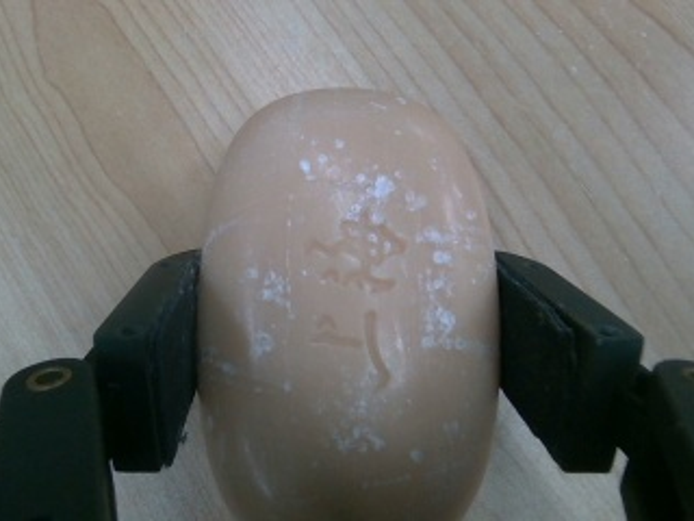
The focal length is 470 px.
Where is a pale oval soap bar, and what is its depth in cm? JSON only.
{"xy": [350, 354], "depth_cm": 7.0}
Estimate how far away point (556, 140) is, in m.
0.115
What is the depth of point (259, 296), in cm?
7.4
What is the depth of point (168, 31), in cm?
12.1
